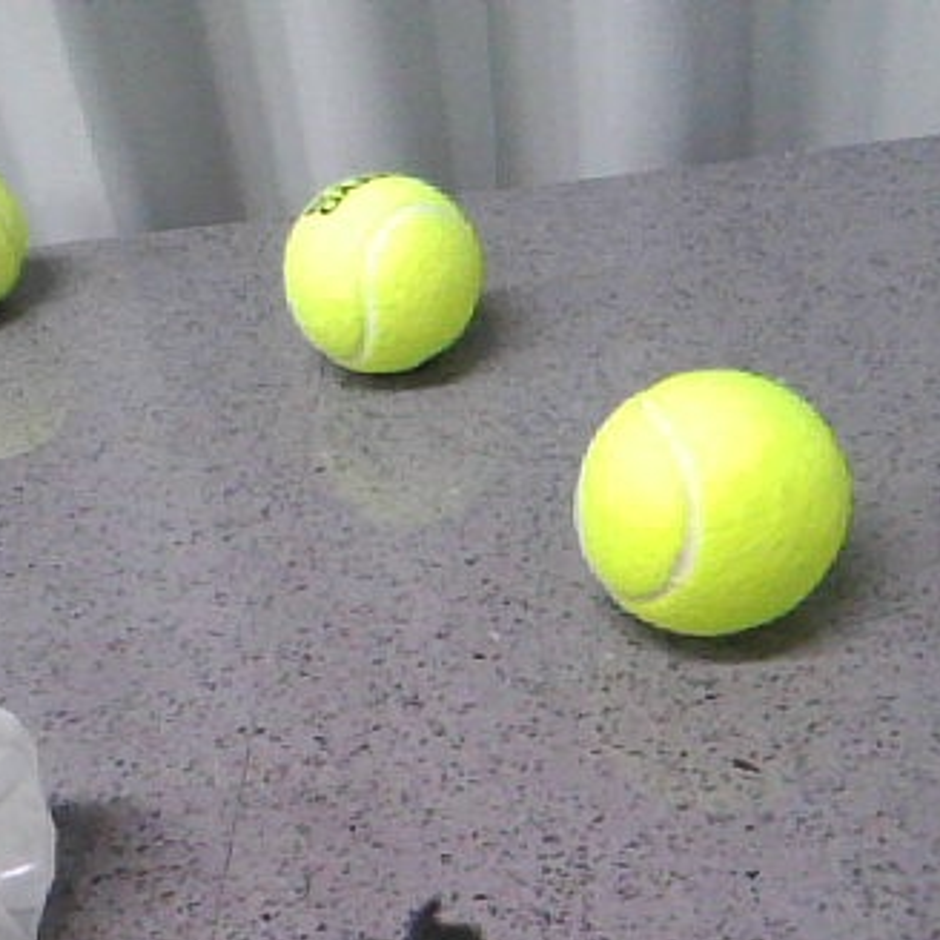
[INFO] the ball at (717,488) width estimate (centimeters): 7
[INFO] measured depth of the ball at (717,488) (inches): 13
